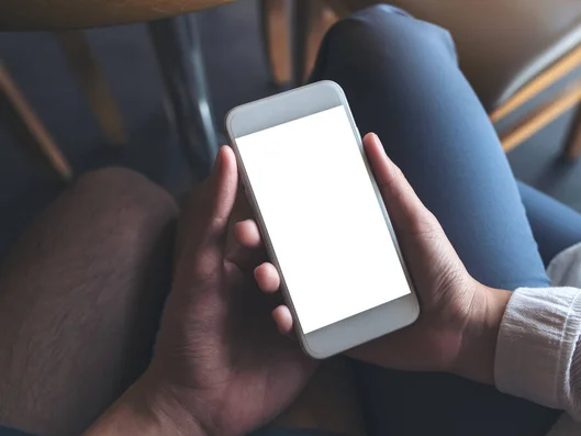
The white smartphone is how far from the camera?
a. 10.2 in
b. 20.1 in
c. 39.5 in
b

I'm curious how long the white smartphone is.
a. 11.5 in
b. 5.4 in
b

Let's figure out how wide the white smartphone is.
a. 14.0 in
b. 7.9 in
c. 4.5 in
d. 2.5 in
d

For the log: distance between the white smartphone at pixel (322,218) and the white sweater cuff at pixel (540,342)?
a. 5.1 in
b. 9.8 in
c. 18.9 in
a

